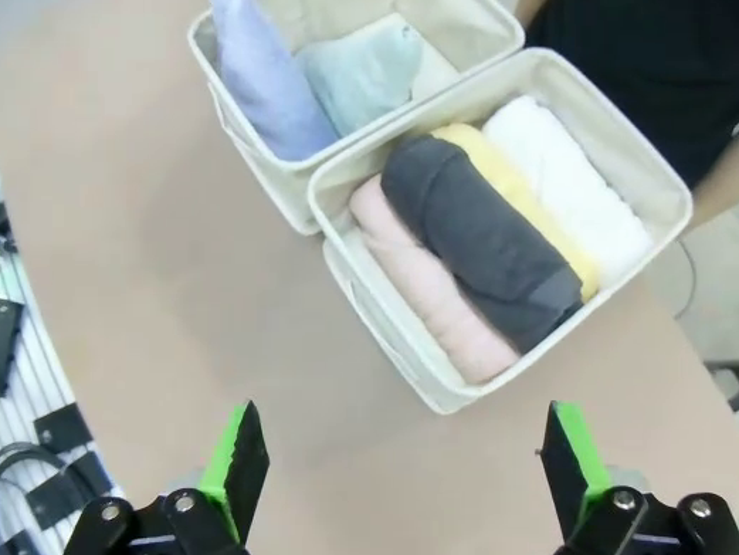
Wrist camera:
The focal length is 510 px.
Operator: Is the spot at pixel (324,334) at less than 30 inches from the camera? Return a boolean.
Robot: true
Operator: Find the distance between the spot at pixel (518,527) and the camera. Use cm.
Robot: approx. 45.0 centimeters
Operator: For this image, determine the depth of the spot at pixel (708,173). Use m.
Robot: approx. 0.545 meters
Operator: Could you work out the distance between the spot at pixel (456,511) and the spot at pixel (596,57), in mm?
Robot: approx. 519 millimeters
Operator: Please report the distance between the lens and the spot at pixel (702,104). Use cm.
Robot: approx. 45.8 centimeters
